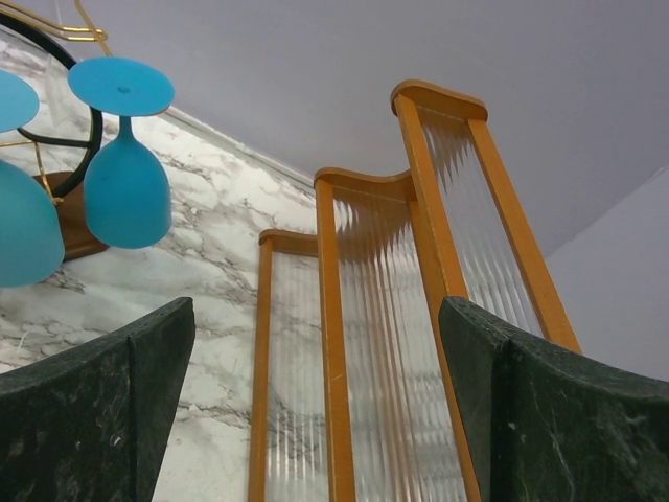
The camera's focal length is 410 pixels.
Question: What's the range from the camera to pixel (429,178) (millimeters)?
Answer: Its depth is about 348 mm.

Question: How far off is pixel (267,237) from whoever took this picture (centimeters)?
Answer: Roughly 58.8 cm.

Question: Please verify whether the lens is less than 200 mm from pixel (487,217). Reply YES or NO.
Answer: NO

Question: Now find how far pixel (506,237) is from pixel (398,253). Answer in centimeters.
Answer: Straight line: 26.1 cm.

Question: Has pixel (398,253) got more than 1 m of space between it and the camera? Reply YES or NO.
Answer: NO

